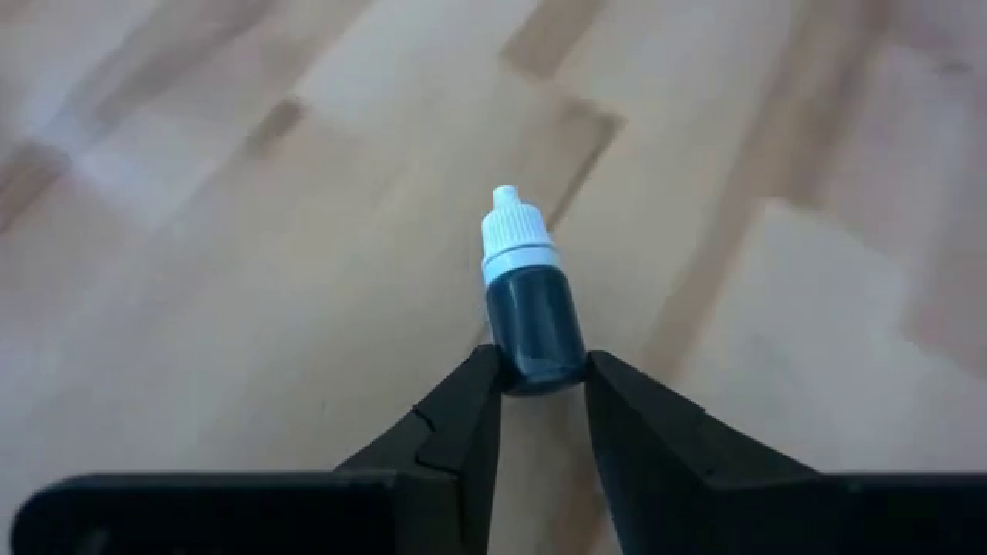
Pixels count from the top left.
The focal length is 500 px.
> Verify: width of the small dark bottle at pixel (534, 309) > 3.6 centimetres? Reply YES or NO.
NO
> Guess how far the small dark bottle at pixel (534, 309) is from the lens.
Somewhere near 100 millimetres.
